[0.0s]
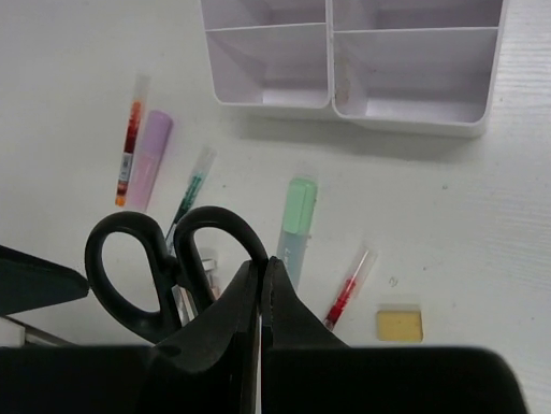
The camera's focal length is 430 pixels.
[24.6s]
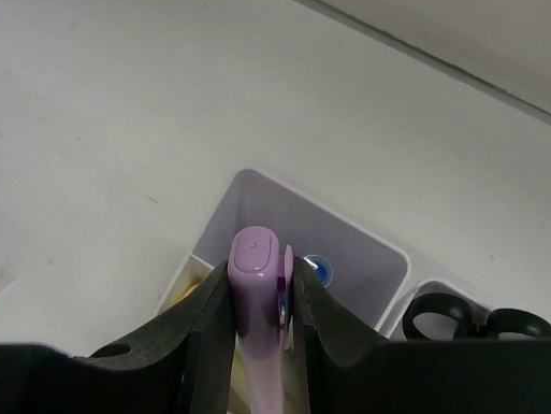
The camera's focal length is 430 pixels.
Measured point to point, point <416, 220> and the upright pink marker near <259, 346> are 9.7 inches apart.
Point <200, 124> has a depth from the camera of 14.9 inches.
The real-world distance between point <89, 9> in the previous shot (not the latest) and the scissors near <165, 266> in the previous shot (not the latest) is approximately 17.7 inches.
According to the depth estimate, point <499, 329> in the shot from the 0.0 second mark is 11.9 inches from the camera.
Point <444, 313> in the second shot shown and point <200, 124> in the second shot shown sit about 10.7 inches from each other.
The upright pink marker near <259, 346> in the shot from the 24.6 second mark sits 5.3 inches from the camera.
